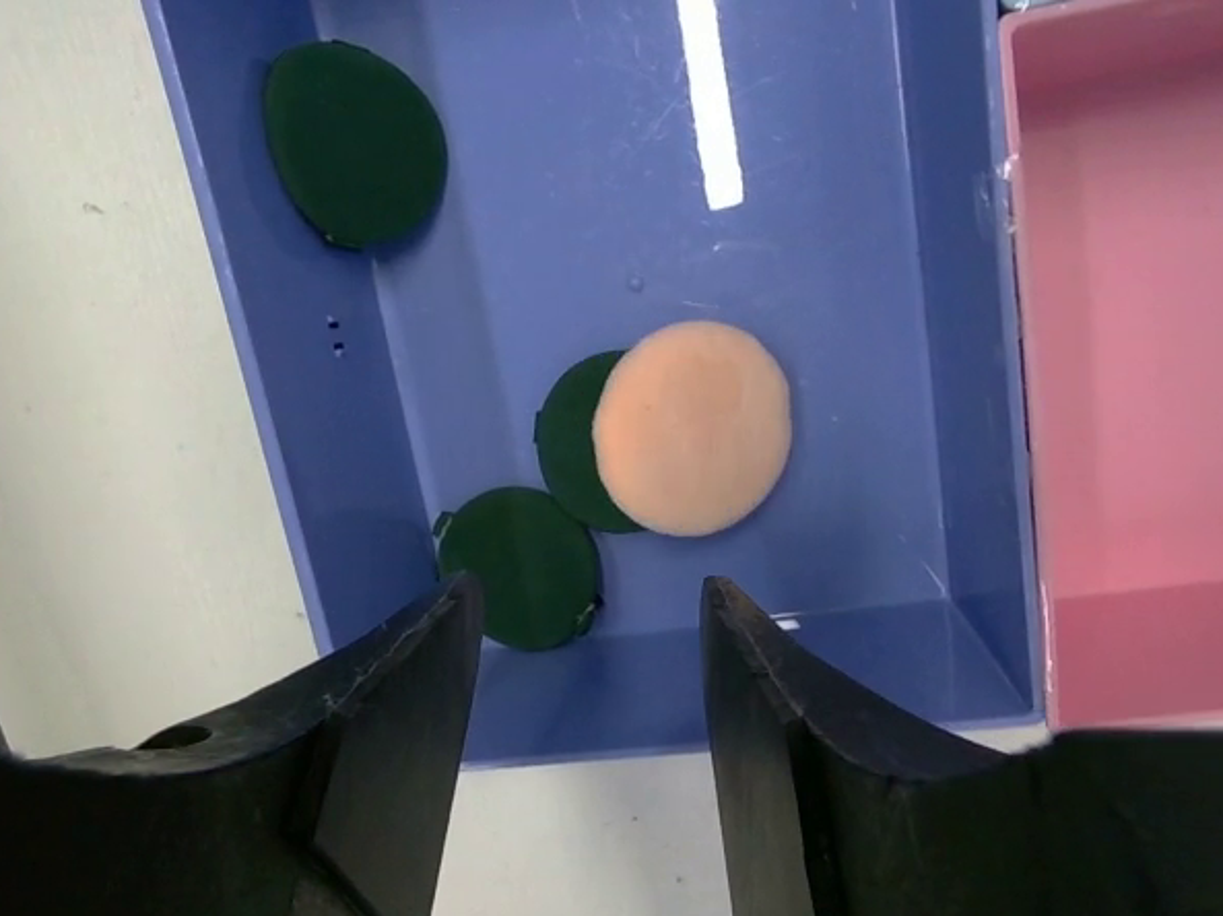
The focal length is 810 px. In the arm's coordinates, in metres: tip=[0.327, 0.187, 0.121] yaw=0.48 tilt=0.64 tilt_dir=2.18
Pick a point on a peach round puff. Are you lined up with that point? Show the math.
Peach round puff: pixel (696, 430)
Going straight down, the gripper lands at: (625, 494)
Gap right in the image ≈ 0.018 m
Gap up in the image ≈ 0.018 m
Image right, in the arm's axes = (cos(yaw), sin(yaw)) = (cos(0.48), sin(0.48)) = (0.887, 0.462)
Image up, in the arm's axes = (-sin(yaw), cos(yaw)) = (-0.462, 0.887)
Move = gap right · image right + gap up · image up = 0.018 · (0.887, 0.462) + 0.018 · (-0.462, 0.887) = (0.008, 0.024) m
Goal = tip + move = (0.327, 0.187) + (0.008, 0.024) = (0.335, 0.211) m
Length of the move = √(0.008² + 0.024²) = 0.025 m
Lined up (within 0.02 m)? 0.025 ≥ 0.02, so no
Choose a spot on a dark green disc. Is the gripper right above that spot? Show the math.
Dark green disc: pixel (564, 436)
Going straight down, the gripper lands at: (625, 494)
Gap right in the image ≈ -0.020 m
Gap up in the image ≈ 0.013 m
Image right, in the arm's axes = (cos(yaw), sin(yaw)) = (cos(0.48), sin(0.48)) = (0.887, 0.462)
Image up, in the arm's axes = (-sin(yaw), cos(yaw)) = (-0.462, 0.887)
Move = gap right · image right + gap up · image up = -0.020 · (0.887, 0.462) + 0.013 · (-0.462, 0.887) = (-0.024, 0.002) m
Goal = tip + move = (0.327, 0.187) + (-0.024, 0.002) = (0.303, 0.189) m
Length of the move = √((-0.024)² + 0.002²) = 0.024 m
Lined up (within 0.02 m)? 0.024 ≥ 0.02, so no
